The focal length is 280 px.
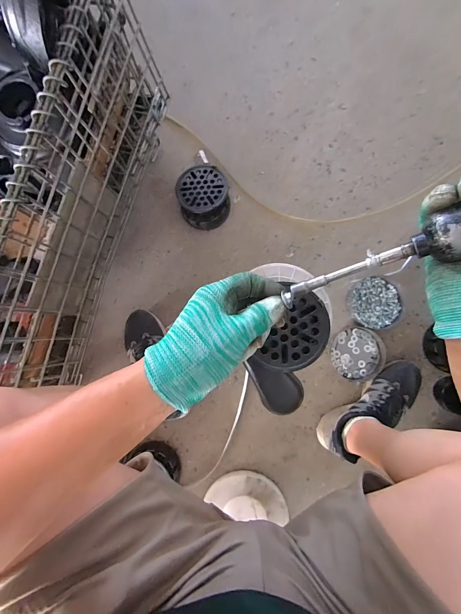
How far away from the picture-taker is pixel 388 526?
0.317m

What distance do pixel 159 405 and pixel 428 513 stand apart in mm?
310

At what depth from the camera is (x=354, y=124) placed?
2.376 ft

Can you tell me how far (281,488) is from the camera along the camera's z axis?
0.689 m

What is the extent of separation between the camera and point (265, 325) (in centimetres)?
24.4

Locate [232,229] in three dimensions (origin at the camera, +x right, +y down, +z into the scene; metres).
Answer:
(0.006, -0.208, 0.742)

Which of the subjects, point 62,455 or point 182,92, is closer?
point 62,455

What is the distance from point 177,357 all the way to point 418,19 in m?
1.048

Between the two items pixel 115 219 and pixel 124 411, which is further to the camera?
pixel 115 219

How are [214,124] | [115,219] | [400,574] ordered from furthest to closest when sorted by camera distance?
[214,124] → [115,219] → [400,574]

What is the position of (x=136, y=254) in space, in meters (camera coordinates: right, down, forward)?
(-0.255, -0.143, 0.749)

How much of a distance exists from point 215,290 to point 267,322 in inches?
2.16

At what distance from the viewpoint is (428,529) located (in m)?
0.286

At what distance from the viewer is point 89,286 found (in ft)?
1.855

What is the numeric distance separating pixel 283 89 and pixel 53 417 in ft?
2.917

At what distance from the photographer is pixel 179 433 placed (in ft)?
2.350

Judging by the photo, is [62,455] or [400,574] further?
[400,574]

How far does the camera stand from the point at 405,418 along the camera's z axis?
0.625 meters

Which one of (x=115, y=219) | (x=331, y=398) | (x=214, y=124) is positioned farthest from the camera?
(x=214, y=124)

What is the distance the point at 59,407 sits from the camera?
0.211 m

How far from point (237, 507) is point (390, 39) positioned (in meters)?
1.237

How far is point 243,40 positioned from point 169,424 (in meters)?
1.057

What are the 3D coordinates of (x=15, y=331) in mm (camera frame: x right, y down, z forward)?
(-340, 38, 436)
